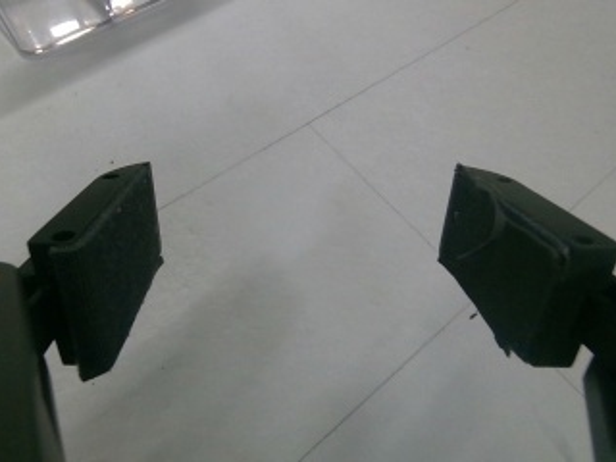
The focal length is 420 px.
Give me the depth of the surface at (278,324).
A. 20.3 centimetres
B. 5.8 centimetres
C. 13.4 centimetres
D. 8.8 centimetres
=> C
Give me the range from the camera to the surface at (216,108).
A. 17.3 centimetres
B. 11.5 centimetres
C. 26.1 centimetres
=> A
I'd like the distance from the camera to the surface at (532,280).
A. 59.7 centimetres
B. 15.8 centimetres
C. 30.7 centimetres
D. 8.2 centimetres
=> D
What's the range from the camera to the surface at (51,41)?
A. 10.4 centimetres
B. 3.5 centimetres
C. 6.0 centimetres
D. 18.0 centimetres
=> D
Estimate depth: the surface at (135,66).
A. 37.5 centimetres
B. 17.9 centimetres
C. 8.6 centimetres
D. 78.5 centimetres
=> B
